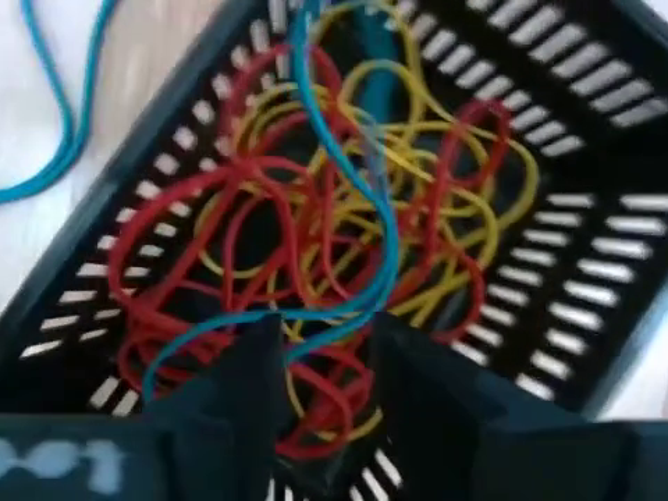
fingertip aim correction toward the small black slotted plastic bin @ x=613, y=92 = 69 millimeters to the right, 55 millimeters up
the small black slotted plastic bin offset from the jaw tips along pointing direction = 19 millimeters
